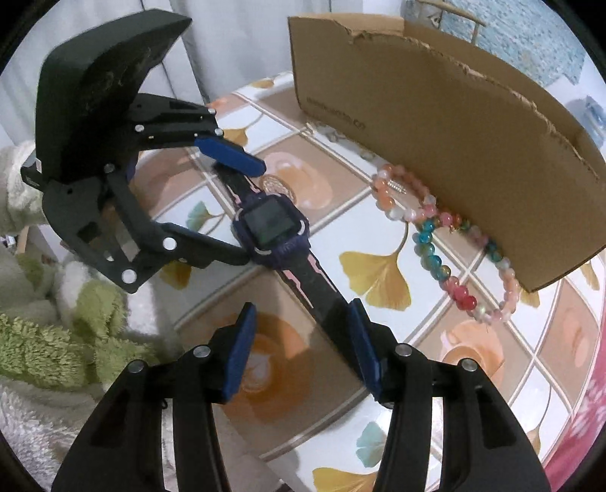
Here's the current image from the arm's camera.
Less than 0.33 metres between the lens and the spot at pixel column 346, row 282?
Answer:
Yes.
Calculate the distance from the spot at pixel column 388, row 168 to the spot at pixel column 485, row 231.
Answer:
0.092 metres.
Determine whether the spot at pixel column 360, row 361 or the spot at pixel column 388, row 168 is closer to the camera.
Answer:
The spot at pixel column 360, row 361.
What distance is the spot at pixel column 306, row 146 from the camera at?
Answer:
0.202 metres.
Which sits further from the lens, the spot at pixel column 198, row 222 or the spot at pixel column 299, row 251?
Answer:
The spot at pixel column 198, row 222.
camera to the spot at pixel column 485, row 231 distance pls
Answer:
0.131 metres.
